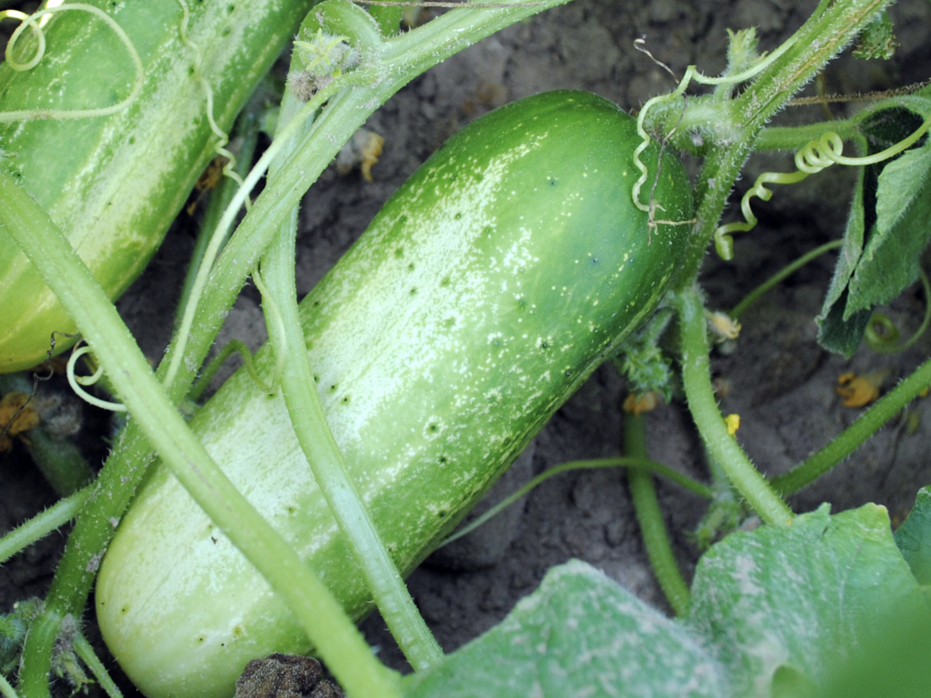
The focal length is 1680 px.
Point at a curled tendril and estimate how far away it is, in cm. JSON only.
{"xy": [833, 151], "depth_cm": 38.0}
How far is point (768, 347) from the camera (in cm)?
45.6
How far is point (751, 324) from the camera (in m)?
0.458
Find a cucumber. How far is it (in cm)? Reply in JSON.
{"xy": [150, 155], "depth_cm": 39.4}
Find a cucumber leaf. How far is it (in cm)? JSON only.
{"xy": [893, 211], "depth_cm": 35.6}
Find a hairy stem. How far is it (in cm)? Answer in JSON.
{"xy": [713, 415], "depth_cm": 38.2}
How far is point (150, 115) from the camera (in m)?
0.392
